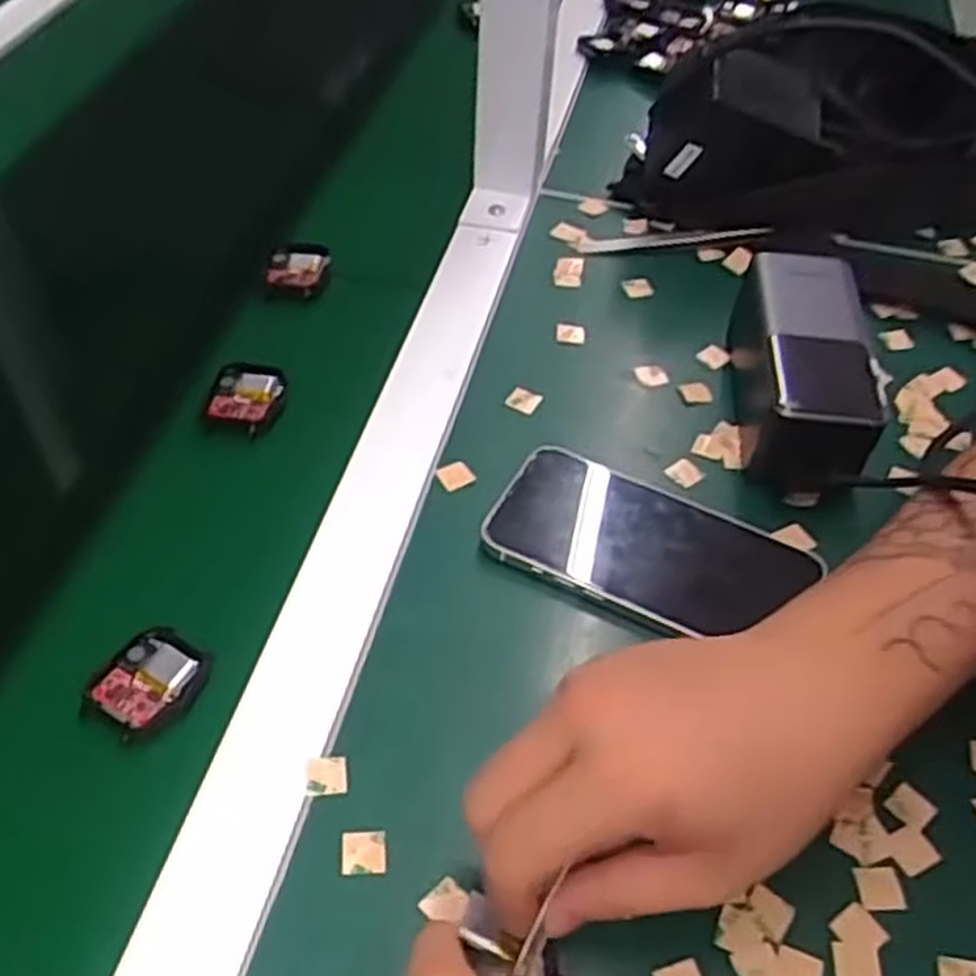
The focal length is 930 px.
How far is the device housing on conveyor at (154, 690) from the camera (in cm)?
37.3
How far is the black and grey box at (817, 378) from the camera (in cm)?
47.1
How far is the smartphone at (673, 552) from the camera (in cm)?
42.4
